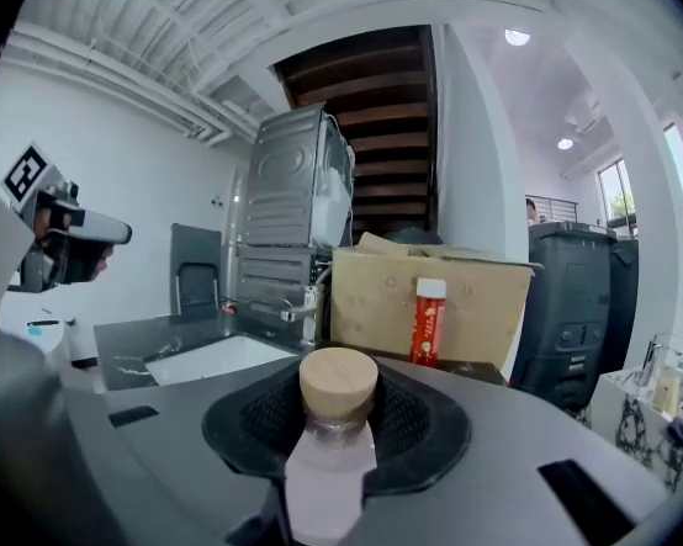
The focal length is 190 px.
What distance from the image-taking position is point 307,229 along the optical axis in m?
0.86

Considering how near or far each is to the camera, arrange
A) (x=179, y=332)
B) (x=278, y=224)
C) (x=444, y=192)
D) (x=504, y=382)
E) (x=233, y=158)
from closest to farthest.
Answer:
(x=504, y=382), (x=179, y=332), (x=278, y=224), (x=444, y=192), (x=233, y=158)

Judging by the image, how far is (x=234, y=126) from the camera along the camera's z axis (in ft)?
5.29

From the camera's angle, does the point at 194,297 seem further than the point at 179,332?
Yes

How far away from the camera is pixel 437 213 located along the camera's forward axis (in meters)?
2.17

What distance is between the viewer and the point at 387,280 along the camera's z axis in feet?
1.51

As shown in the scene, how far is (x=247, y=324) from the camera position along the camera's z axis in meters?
0.63

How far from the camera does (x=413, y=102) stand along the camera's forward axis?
3.951 ft

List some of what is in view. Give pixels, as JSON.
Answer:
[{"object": "small pale pink bottle", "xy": [328, 471]}]

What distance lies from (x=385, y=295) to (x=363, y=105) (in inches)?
70.34

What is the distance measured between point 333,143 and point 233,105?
4.551 feet

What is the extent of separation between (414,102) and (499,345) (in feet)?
6.20

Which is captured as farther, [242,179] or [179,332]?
[242,179]

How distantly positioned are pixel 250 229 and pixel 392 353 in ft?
3.09

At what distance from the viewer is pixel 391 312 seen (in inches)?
18.31

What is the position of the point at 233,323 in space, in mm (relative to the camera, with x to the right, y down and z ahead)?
(-389, 185, 614)

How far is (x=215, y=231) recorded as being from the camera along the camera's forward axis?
1.98 metres

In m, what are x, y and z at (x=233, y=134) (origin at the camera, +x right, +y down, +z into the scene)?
(-1.424, -1.774, 1.872)
